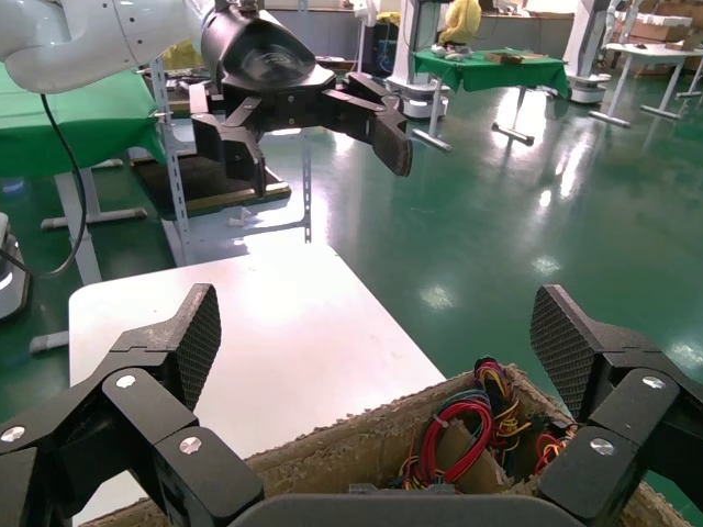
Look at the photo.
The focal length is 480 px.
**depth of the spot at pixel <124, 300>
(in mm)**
948 millimetres

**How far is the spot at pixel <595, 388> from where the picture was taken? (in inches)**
4.5 inches

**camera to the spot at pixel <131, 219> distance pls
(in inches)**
97.0 inches

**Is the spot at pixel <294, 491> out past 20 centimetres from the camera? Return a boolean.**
True

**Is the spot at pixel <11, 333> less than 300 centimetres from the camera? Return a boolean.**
True

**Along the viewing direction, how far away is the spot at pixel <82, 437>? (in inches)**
3.5 inches

